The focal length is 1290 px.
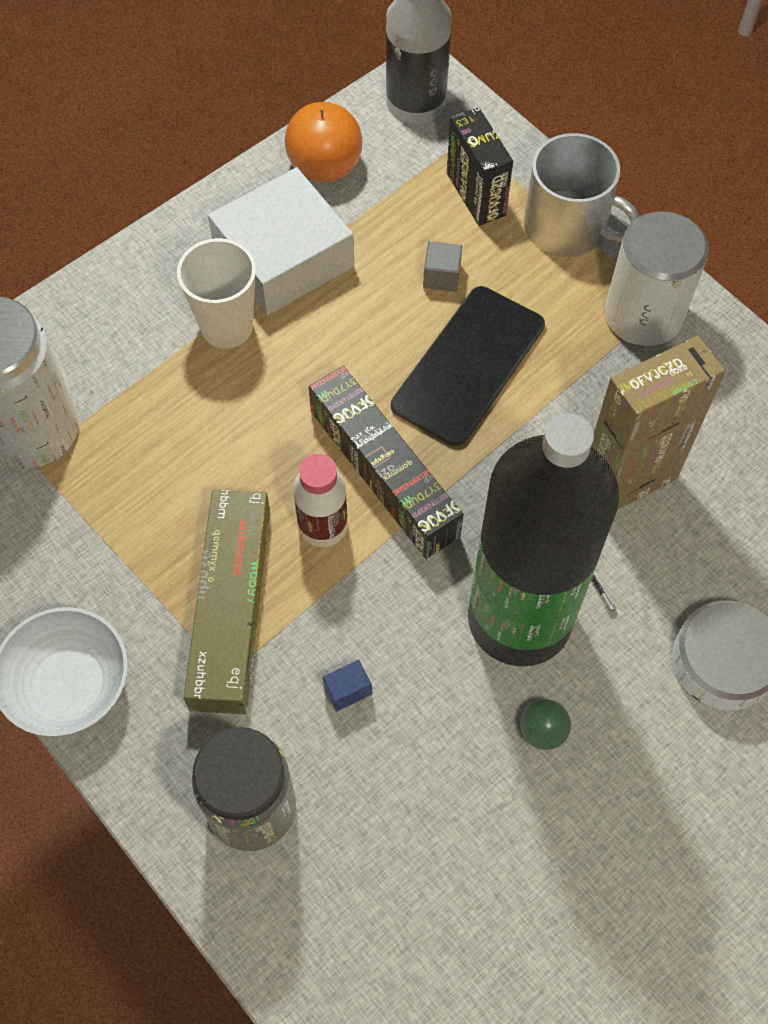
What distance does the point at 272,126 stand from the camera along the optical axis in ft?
8.182

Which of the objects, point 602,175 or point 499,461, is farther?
point 602,175

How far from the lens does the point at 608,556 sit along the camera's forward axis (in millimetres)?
1108

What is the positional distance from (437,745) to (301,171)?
0.575 m

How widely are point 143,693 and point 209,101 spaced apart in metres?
1.753

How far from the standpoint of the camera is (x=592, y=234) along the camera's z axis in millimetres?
1223

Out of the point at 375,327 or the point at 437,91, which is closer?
the point at 375,327

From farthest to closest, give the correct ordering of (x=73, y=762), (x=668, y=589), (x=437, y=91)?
(x=437, y=91), (x=668, y=589), (x=73, y=762)

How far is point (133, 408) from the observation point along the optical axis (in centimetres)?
117.0

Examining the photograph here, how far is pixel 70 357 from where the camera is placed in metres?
1.194

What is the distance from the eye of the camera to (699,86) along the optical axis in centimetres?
254.2

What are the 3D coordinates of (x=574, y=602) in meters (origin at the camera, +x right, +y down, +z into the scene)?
(0.142, 0.067, 0.963)

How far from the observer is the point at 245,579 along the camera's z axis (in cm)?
105.8

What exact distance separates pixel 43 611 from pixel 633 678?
1.586 feet

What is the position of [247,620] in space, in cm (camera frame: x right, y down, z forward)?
(-11.0, 8.7, 104.3)

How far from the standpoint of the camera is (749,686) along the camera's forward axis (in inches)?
40.20

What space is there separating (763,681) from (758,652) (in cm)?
2.4
